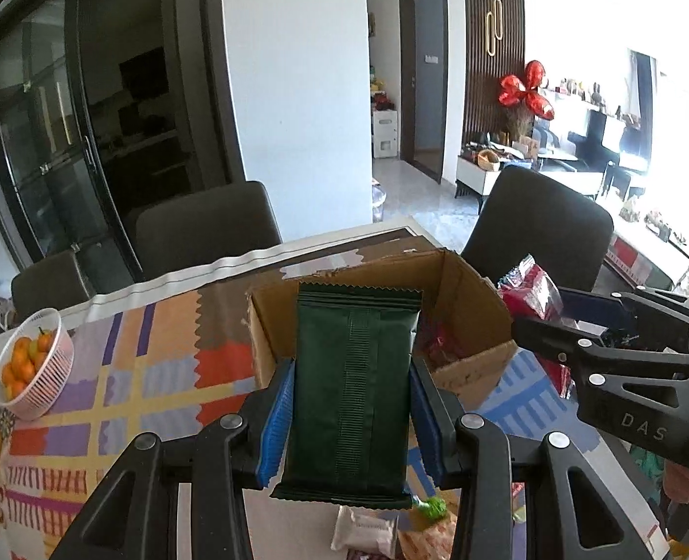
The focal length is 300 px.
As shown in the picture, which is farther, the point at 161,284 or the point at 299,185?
the point at 299,185

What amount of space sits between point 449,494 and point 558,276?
0.603 metres

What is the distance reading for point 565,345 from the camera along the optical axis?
4.43 inches

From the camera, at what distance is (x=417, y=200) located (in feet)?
8.186

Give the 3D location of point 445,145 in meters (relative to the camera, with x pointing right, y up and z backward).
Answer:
(0.920, 1.241, -2.462)

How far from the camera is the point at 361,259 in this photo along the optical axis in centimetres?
58.5

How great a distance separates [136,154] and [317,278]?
327.6 centimetres

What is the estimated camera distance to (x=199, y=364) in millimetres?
402

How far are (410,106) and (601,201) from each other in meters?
2.507

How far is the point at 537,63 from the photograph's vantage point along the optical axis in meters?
1.701

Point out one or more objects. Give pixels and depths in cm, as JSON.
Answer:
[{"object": "dark green snack packet", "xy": [354, 391], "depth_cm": 10.6}, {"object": "patterned tablecloth", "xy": [158, 382], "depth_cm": 37.6}, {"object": "open cardboard box", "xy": [471, 372], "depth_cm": 23.0}, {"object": "white packet", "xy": [364, 533], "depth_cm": 20.6}]

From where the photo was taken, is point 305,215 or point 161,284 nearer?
point 161,284

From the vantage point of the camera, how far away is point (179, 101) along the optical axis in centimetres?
110.9

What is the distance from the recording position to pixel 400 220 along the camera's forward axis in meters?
0.699

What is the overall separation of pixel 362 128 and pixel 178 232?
97.0cm

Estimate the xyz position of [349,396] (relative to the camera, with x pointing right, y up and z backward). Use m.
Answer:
(0.002, -0.043, -0.105)

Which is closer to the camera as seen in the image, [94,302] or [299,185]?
[94,302]

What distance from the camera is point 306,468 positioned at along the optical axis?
0.303 feet
